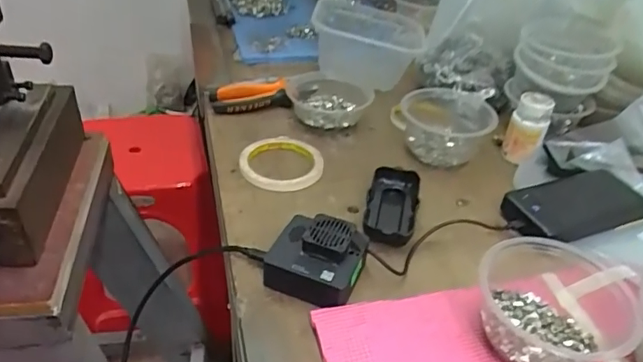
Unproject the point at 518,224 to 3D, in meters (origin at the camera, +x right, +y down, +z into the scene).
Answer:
(0.203, 0.045, 0.523)

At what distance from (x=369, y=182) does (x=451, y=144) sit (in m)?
0.142

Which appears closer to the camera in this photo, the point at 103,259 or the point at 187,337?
the point at 103,259

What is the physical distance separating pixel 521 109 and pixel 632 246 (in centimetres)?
19.2

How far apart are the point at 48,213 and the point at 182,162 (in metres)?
0.285

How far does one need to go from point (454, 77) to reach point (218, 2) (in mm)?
541

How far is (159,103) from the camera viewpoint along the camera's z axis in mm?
1574

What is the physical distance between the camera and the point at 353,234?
0.458m

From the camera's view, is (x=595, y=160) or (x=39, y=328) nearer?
(x=39, y=328)

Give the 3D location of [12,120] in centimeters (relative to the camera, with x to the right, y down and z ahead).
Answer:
(-32.8, -6.4, 54.2)

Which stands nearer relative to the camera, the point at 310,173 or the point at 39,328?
the point at 39,328

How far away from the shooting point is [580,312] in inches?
17.48

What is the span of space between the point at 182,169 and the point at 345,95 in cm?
41.6

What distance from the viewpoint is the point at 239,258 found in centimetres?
48.0

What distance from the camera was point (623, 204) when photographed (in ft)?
1.788

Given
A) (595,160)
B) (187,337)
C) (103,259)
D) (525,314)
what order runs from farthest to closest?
(187,337) > (103,259) > (595,160) > (525,314)

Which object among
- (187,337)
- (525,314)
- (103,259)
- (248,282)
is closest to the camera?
(525,314)

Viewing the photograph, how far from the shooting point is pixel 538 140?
62.0 cm

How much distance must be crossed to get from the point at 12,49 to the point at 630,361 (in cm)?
59.6

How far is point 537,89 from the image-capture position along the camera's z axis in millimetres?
636

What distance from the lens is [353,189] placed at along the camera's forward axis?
571mm

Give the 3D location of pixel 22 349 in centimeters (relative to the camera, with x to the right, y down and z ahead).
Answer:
(-29.7, 16.8, 50.6)

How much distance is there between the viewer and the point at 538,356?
383mm
